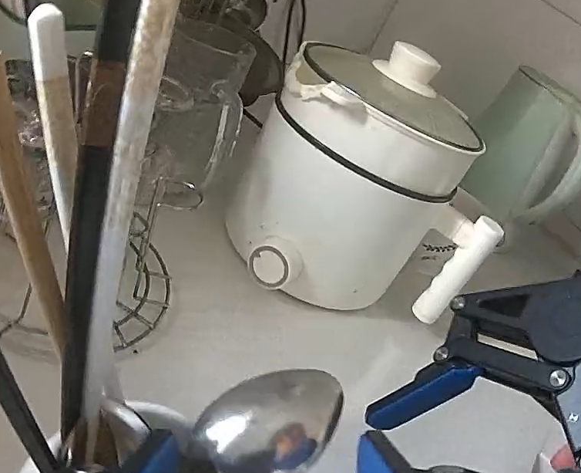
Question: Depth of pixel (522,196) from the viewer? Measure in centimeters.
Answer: 73.5 centimeters

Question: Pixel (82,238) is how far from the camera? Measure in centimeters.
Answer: 12.3 centimeters

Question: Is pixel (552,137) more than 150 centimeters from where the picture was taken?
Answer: no

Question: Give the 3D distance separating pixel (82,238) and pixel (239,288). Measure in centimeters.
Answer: 35.3 centimeters

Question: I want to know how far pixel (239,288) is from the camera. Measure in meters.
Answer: 0.473 meters

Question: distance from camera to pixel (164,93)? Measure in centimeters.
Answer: 39.9 centimeters

